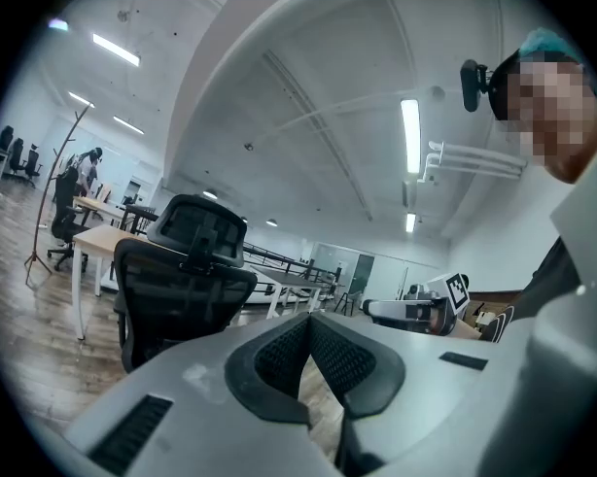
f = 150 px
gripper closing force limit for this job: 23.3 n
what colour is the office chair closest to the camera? it's black.
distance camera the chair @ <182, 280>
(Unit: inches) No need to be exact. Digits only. 16
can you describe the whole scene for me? it's an indoor room with a wood-look floor, white walls and long ceiling lights, seen through a wide fisheye lens. there are desks and office chairs on the left, and a person stands in the background there. a gripper with dark textured fingers fills the bottom, and another person leans in at the right edge with their face blurred out.
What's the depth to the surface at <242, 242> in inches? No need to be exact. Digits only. 23
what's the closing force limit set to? 23.3 n
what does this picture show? a fisheye view from a gripper in an office-like room with desks, chairs and a couple of people around.
